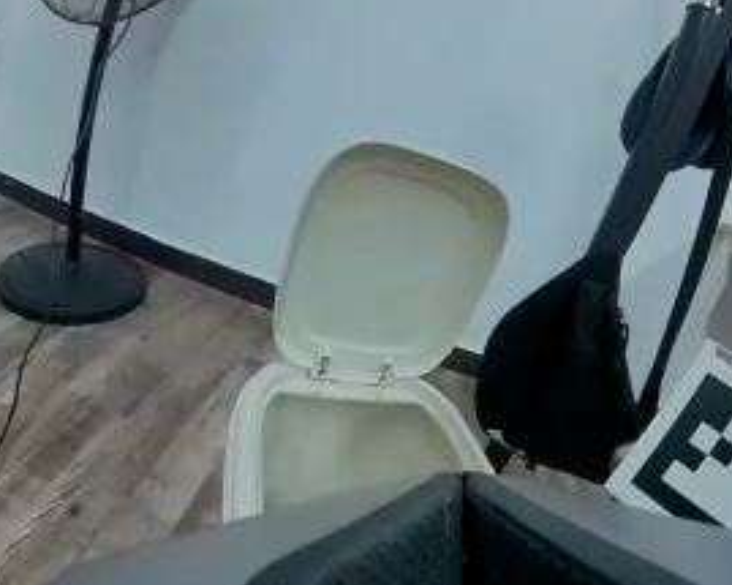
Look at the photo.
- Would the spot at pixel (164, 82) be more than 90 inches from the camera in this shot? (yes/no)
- no
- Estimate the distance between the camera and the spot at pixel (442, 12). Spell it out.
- forty inches
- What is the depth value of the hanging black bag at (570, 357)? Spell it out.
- nineteen inches
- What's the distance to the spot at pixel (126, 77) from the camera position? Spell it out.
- forty-eight inches
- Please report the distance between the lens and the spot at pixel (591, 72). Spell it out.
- thirty-eight inches
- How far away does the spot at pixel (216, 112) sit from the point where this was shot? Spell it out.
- forty-eight inches
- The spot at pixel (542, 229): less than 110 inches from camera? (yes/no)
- yes
